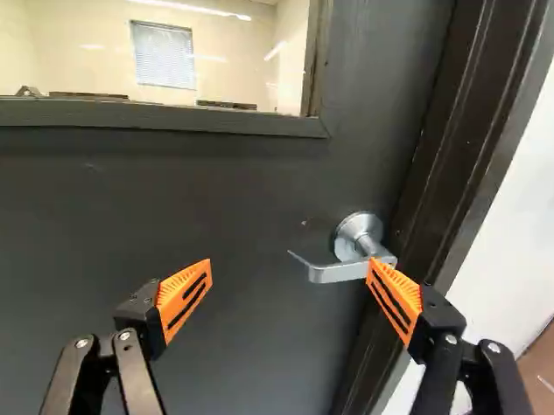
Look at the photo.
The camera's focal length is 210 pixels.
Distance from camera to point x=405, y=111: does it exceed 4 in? Yes
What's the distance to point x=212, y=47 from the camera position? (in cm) 20.9
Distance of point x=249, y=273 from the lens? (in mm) 296
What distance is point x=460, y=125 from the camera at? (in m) 0.235
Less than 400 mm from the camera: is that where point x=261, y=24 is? Yes
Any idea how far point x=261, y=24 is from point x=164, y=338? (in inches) 10.9
